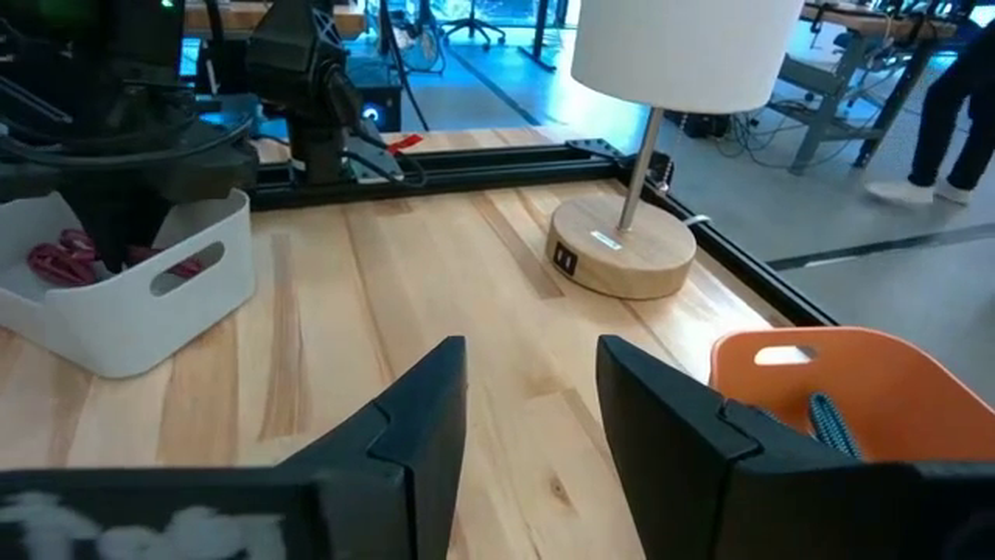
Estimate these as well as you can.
Suppose the planner flips the frame vertically. Which side, right or left, holds the white bin at (x=115, y=325)? -> Left.
If the left and right halves of the photo were swapped, would the part of the white bin at (x=115, y=325) end up in the right half? -> Yes.
